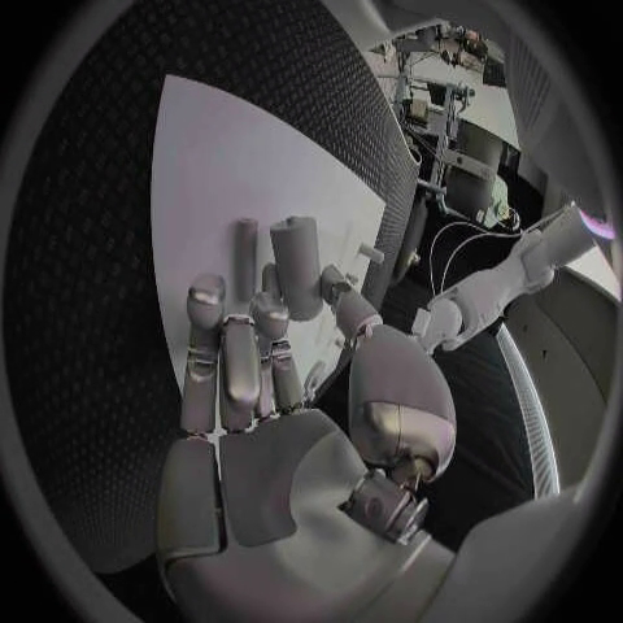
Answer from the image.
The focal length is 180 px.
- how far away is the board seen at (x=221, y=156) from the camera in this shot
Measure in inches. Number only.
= 3.4
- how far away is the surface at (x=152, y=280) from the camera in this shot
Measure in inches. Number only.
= 3.3
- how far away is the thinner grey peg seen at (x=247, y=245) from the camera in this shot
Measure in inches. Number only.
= 5.1
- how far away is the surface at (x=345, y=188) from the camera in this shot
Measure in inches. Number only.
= 8.0
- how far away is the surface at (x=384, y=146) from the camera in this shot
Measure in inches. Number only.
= 9.7
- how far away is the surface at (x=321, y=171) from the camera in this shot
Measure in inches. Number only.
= 6.2
